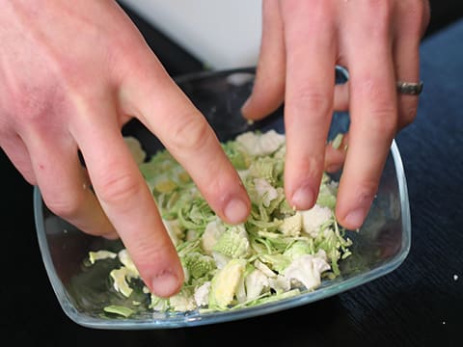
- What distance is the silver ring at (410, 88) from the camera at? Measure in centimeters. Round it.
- 49 centimeters
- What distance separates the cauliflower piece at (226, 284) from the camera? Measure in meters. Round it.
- 0.46 meters
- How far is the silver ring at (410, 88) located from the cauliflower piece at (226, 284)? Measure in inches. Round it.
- 5 inches
